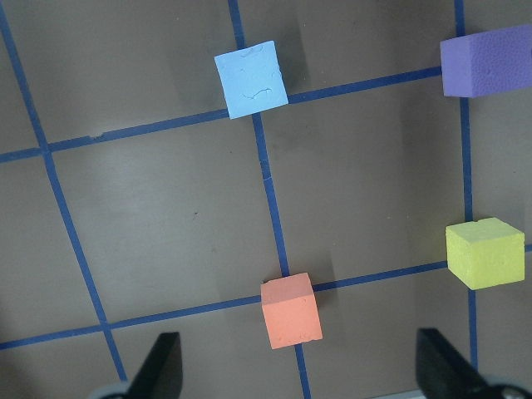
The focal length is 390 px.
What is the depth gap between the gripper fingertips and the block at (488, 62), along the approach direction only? Roughly 231 mm.
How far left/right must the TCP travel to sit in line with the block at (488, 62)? 200 mm to the right.
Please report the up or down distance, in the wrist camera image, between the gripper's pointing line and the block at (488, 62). 165 mm up.
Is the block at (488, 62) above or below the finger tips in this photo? Above.
